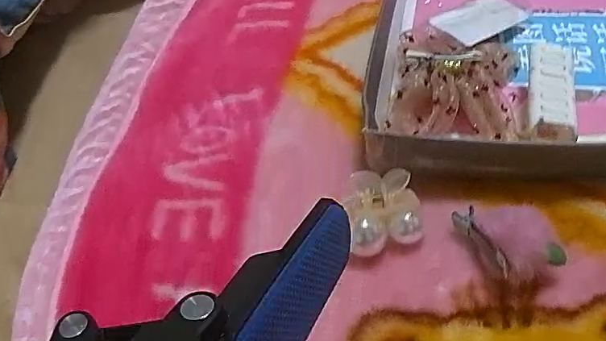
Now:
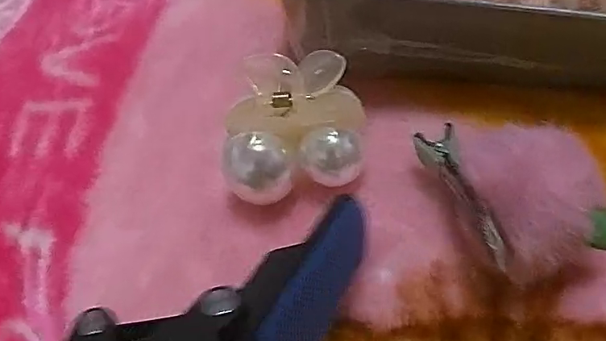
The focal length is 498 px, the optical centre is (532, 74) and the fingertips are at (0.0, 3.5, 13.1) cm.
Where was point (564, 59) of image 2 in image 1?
[531, 165]
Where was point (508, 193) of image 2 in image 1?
[507, 240]
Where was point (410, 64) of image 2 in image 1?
[443, 172]
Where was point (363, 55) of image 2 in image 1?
[417, 168]
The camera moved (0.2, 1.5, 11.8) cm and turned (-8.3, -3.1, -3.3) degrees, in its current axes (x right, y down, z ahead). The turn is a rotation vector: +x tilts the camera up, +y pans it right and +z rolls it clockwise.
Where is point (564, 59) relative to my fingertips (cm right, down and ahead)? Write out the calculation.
Same point in image 1: (531, 165)
Lens distortion: small
Corrected for the turn = (531, 165) rotated by (8.3, 3.1, 3.3) degrees = (555, 93)
Disparity in y = 93 - 59 = 34 px
Pixels from centre = 93 - 74 = 19 px
Depth = (focal length × move down - pixels from centre × move ahead) / disparity = (498 × 1.5 - 19 × 11.8) / 34 = (747 - 224.2) / 34 = 522.8 / 34 = 15.4 cm
Right of the camera = (x - centre x) × depth / focal length = (564 - 532) × 15.4 / 498 = 1.0 cm
Down from the camera = (y - centre y) × depth / focal length = (59 - 74) × 15.4 / 498 = -0.5 cm
Offset = (right, down, depth) - fingertips = (1.0, -0.5, 15.4) - (0.0, 3.5, 13.1) = (1.0, -4.0, 2.3) cm
If I closed now, would that point be between the fingertips? no
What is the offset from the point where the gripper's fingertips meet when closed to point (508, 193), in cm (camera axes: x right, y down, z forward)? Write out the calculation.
Same point in image 1: (507, 240)
Lens distortion: too large to triangulate
Estimated depth ≈ 10.8 cm
Right of the camera = (x - centre x) × depth / focal length = (508 - 532) × 10.8 / 498 = -0.5 cm
Down from the camera = (y - centre y) × depth / focal length = (193 - 74) × 10.8 / 498 = 2.6 cm
Offset = (right, down, depth) - fingertips = (-0.5, 2.6, 10.8) - (0.0, 3.5, 13.1) = (-0.5, -0.9, -2.3) cm
If I closed now, would that point be between the fingertips? maybe
